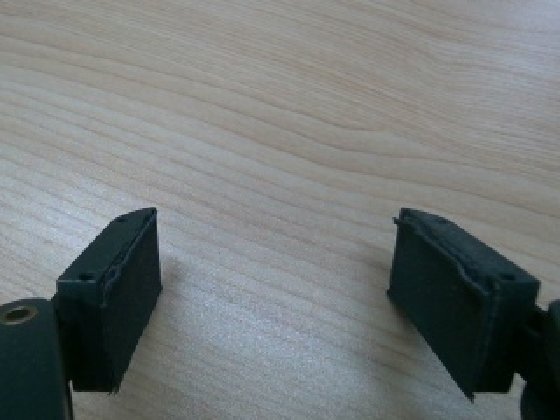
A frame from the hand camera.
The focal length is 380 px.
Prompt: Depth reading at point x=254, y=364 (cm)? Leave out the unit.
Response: 9.5

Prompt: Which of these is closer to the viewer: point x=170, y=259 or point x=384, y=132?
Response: point x=170, y=259

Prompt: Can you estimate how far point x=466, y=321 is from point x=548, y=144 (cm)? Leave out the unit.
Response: 10.4

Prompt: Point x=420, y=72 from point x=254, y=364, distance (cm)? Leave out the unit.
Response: 12.6

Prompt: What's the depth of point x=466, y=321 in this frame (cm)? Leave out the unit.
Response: 6.8

